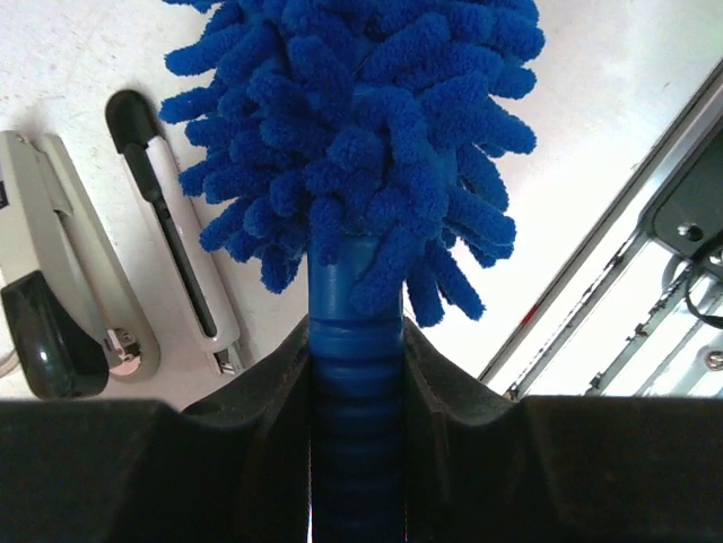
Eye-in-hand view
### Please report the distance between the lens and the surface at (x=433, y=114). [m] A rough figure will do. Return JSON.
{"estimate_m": 0.10}

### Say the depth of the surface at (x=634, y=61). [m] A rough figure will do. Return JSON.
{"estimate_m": 0.21}

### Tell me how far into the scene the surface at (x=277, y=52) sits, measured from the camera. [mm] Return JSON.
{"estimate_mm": 99}

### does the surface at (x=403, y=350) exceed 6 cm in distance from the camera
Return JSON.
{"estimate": true}

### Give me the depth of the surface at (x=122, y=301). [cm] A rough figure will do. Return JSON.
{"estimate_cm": 26}

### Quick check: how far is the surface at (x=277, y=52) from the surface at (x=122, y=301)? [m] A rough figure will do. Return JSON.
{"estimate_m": 0.21}

